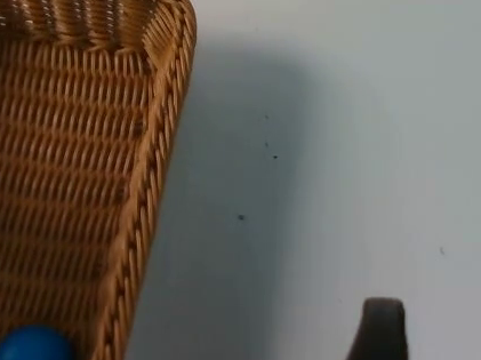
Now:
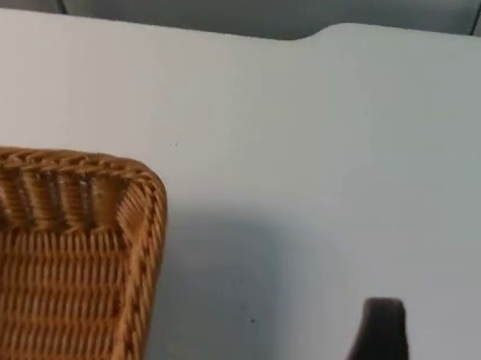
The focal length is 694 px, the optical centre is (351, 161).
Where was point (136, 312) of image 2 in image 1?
[161, 132]
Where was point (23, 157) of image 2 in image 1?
out of view
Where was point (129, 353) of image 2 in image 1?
[152, 171]
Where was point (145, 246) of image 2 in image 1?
[172, 69]
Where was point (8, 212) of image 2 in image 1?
[30, 22]
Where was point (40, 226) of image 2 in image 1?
[63, 41]
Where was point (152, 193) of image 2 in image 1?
[181, 16]
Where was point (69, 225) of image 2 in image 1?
[92, 43]
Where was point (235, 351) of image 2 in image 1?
[254, 187]
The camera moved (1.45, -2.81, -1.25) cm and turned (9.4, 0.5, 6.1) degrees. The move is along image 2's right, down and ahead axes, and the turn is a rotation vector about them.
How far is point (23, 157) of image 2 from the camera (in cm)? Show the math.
Same point in image 1: out of view, so can't triangulate
Depth ≈ 47.0 cm
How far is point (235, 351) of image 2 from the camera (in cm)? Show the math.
Same point in image 1: (254, 187)
Lens distortion: small
With the camera's turn undone = (254, 187) rotated by (-9.4, -0.5, -6.1) degrees = (255, 314)
Shift in y = 314 - 351 = -37 px
Pixels from centre = 314 - 161 = 153 px
Depth = (focal length × move down - pixels from centre × move ahead) / shift = (694 × (-2.81) - 153 × (-1.25)) / (-37) = (-1950.14 - (-191.25)) / (-37) = -1758.89 / (-37) = 47.5 cm
